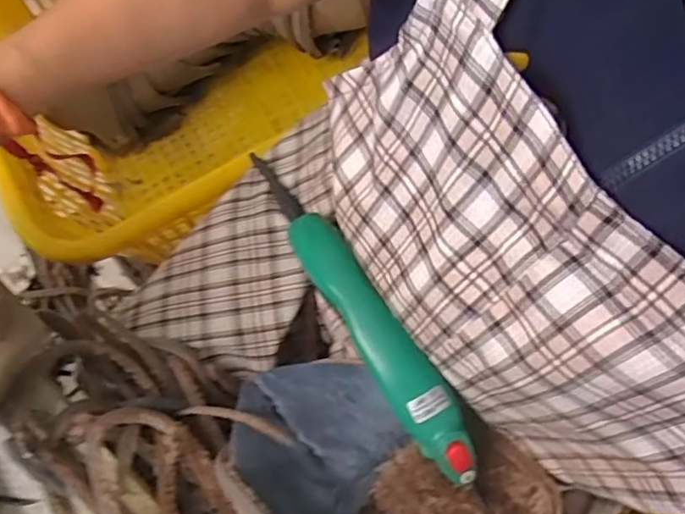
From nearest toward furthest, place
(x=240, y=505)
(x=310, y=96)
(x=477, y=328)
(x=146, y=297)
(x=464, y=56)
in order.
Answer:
(x=464, y=56)
(x=477, y=328)
(x=240, y=505)
(x=146, y=297)
(x=310, y=96)

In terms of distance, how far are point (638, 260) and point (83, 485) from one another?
0.373m

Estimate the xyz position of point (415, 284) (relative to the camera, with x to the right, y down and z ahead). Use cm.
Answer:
(4.0, 1.5, 33.9)

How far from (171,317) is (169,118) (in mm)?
641

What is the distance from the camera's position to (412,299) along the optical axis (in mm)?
347

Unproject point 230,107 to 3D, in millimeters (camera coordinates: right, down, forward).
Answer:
(-200, -268, 1063)

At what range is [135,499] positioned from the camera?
1.368 feet

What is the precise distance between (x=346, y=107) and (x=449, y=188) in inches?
4.02

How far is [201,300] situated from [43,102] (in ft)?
0.624

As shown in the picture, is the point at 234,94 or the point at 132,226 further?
the point at 234,94

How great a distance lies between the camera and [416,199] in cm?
32.3

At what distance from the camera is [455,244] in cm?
30.4

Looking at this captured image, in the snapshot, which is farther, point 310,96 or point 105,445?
point 310,96

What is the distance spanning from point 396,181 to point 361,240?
0.054 m

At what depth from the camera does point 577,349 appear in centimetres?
27.0

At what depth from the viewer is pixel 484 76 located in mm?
263

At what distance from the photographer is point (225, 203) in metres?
0.528

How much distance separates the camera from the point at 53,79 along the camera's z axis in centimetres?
36.5

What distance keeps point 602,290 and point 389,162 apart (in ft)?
0.425

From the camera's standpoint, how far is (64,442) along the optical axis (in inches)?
16.28

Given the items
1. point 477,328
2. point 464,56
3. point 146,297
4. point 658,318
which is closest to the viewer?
point 658,318

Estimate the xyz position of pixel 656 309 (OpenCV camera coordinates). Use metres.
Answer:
(0.120, 0.020, 0.238)

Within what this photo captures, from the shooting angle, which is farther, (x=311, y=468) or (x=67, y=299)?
(x=67, y=299)
